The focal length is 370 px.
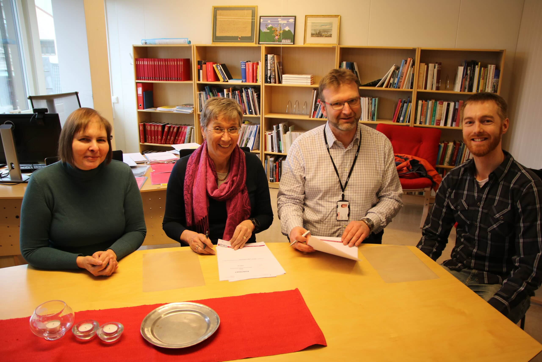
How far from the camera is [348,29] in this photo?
4488mm

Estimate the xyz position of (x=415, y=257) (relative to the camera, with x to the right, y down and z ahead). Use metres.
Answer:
(0.61, 0.32, 1.57)

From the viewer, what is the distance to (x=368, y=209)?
1.94 m

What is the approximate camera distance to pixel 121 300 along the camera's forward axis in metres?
1.21

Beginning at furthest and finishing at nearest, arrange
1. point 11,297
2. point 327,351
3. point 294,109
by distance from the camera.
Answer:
point 294,109
point 11,297
point 327,351

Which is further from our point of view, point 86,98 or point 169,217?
point 86,98

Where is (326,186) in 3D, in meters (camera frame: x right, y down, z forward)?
(0.28, 0.03, 1.92)

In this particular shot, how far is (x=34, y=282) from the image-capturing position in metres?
1.29

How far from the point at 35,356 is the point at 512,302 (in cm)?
164

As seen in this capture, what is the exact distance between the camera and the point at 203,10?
4.90m

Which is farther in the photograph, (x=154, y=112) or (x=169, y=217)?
(x=154, y=112)

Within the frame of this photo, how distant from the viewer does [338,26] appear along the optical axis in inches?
174

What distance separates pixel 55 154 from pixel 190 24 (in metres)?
3.06

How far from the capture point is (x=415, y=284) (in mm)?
1361

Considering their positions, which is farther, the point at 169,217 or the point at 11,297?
the point at 169,217

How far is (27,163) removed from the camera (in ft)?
8.49

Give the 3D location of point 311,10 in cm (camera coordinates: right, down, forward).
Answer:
(49, -207, 455)

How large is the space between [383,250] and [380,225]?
9.0 inches

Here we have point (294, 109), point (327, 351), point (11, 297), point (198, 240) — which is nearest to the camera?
point (327, 351)

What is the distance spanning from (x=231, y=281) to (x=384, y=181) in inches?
41.1

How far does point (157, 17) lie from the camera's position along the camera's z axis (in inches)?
200

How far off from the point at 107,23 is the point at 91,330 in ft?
17.3

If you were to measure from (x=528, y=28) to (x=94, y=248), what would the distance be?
450cm
